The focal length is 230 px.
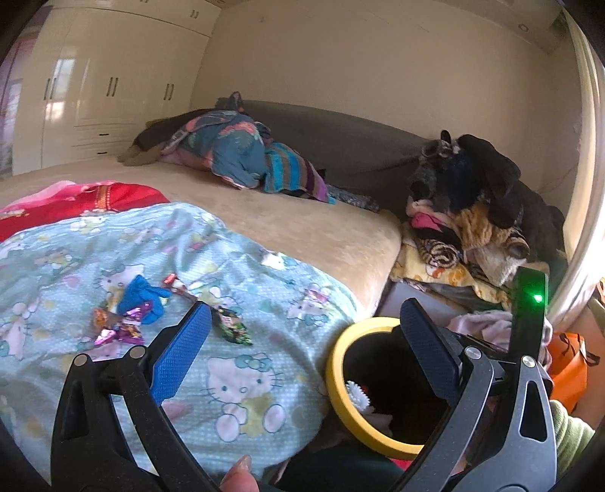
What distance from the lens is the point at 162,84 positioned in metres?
1.965

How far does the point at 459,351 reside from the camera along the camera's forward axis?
6.6 cm

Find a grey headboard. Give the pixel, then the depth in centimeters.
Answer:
(340,132), 160.9 centimeters

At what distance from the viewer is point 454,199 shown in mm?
882

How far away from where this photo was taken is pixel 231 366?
0.246 meters

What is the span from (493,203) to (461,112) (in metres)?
1.127

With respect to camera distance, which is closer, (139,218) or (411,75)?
(139,218)

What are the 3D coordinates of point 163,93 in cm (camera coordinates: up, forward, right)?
(180.1, 204.4, -170.7)

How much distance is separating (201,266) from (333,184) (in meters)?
1.388

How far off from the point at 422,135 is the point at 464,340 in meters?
1.781

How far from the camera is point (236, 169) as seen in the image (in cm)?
101.1

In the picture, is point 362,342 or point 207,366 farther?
point 362,342

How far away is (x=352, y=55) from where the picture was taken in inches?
60.75

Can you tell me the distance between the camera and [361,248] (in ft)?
2.552

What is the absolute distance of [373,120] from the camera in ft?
5.415

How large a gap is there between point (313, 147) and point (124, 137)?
7.170 ft

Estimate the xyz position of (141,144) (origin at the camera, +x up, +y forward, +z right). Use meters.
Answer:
(0.649, 1.190, -1.085)

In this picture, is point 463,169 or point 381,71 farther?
point 381,71
